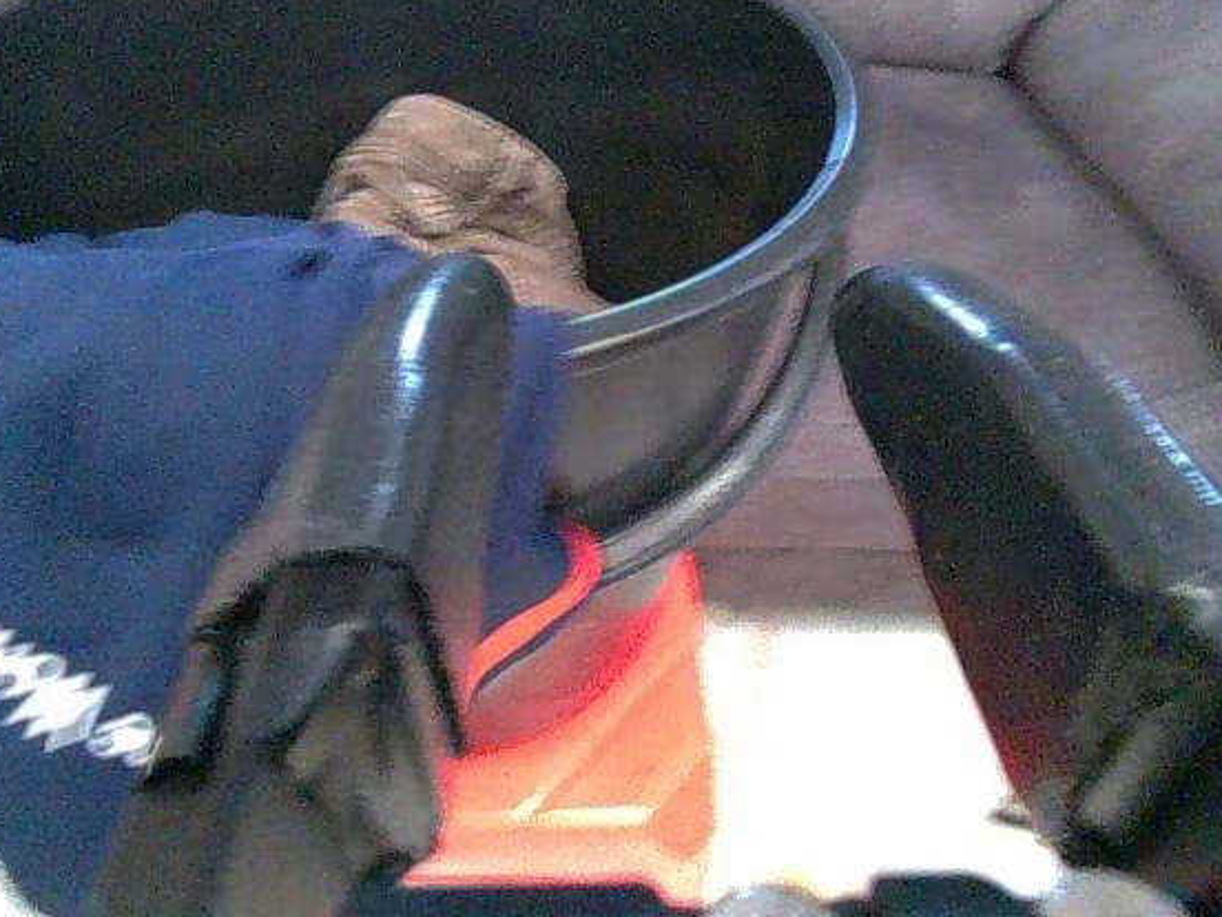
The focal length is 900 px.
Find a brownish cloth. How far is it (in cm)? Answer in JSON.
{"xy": [435, 176], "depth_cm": 43.1}
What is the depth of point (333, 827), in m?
0.065
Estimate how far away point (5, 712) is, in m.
0.164
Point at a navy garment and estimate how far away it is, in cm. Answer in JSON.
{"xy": [120, 386], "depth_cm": 16.3}
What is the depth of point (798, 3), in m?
0.344
